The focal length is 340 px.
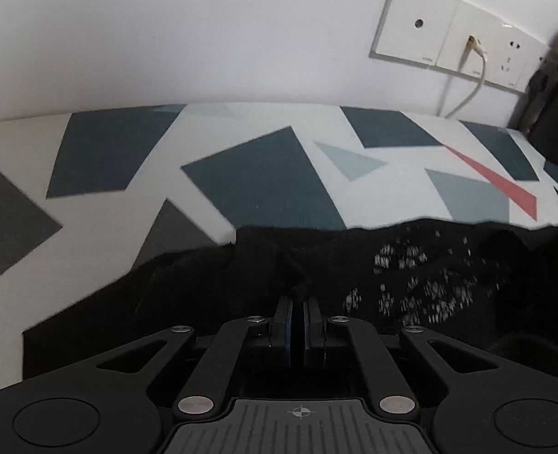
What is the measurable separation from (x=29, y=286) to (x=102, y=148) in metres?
0.129

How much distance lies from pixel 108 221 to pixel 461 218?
0.875ft

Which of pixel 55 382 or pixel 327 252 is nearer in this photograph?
pixel 55 382

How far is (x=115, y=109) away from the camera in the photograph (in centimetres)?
28.3

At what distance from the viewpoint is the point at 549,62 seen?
356 millimetres

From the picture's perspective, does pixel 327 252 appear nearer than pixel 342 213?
Yes

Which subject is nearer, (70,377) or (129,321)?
(70,377)

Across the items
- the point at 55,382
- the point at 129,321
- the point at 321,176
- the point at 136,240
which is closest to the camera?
the point at 55,382

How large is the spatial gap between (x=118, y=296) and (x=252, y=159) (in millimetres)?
147

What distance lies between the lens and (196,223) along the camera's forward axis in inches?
8.26

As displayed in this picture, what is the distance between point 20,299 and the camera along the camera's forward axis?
5.92 inches

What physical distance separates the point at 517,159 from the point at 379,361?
431mm

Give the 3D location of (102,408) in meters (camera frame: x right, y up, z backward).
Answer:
(-0.036, -0.036, -0.055)

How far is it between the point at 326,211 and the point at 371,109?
18.6cm

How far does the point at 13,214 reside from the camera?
18.6 cm

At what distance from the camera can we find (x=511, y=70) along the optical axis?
0.361 meters

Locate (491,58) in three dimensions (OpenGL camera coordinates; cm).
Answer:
(27.2, 21.9, -34.3)

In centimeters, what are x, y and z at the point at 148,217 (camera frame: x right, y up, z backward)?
(-8.2, 0.6, -20.6)

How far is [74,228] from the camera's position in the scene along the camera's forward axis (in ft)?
0.623

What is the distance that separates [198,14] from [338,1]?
0.423 ft

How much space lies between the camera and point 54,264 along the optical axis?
170 mm

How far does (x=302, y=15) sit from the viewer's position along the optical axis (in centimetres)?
27.3

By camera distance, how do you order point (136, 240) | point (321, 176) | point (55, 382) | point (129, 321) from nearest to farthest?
point (55, 382) < point (129, 321) < point (136, 240) < point (321, 176)
